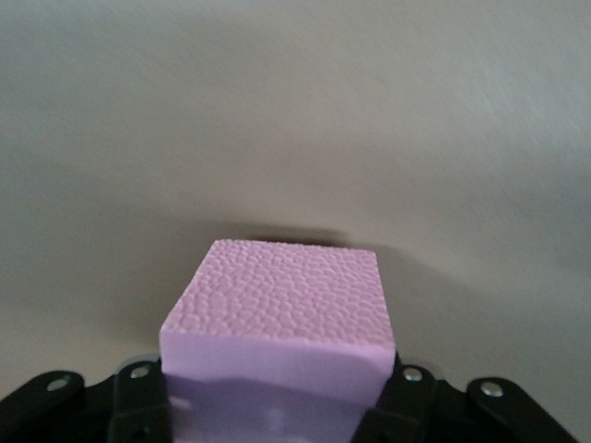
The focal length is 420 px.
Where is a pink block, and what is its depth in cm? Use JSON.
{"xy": [290, 317], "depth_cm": 11.4}
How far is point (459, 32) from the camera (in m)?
0.156
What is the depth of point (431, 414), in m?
0.101
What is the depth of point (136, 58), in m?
0.160
